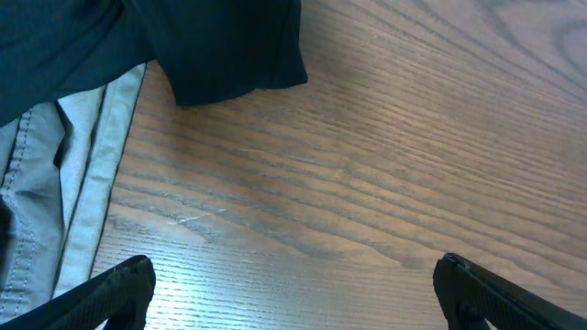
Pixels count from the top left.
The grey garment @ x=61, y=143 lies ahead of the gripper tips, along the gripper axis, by 8.6 cm.
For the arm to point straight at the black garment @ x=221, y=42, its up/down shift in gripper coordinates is 6.0 cm up.
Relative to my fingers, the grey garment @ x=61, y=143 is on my left.
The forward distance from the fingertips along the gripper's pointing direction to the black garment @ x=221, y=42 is 12.6 cm.
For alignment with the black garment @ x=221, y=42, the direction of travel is left.
